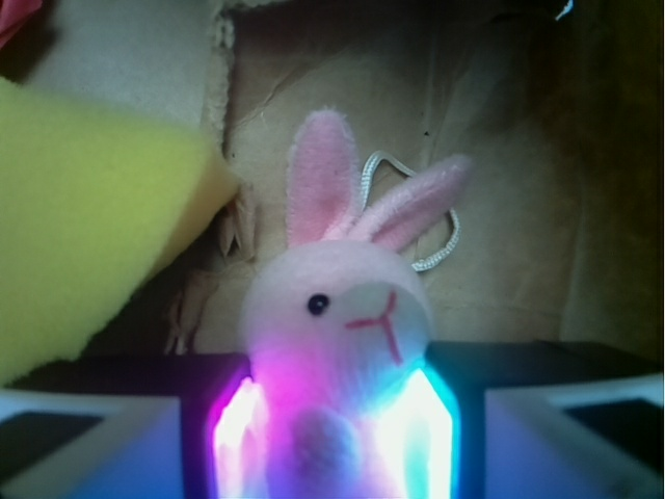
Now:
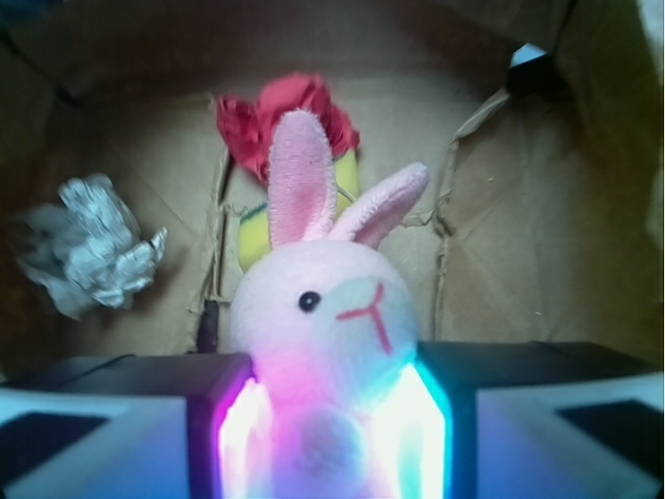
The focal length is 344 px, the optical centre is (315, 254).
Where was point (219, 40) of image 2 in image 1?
out of view
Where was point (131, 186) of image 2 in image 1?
out of view
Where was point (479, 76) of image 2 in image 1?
out of view
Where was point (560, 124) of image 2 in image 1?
[513, 50]
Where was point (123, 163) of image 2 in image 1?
out of view
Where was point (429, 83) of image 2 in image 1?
out of view
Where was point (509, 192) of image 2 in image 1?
[383, 181]
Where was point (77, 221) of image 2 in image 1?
out of view
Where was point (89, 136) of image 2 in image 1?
out of view
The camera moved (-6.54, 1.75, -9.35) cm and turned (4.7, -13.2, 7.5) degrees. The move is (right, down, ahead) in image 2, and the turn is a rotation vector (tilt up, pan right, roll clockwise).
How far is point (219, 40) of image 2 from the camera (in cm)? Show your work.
In image 1: out of view, so can't triangulate
Depth: about 16.8 cm
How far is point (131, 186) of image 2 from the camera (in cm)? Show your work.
In image 1: out of view, so can't triangulate
Depth: about 17.4 cm
